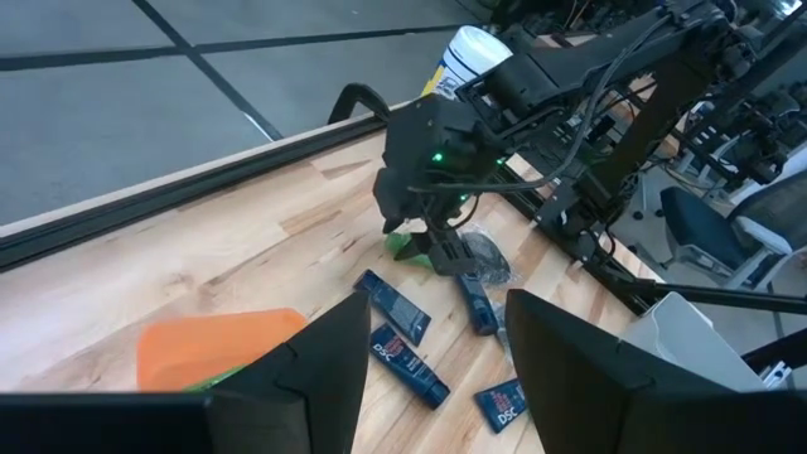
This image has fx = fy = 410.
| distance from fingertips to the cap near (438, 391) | 34 centimetres |
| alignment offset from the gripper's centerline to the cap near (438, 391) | right 2 centimetres, down 24 centimetres |
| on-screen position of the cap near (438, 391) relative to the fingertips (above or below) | below |
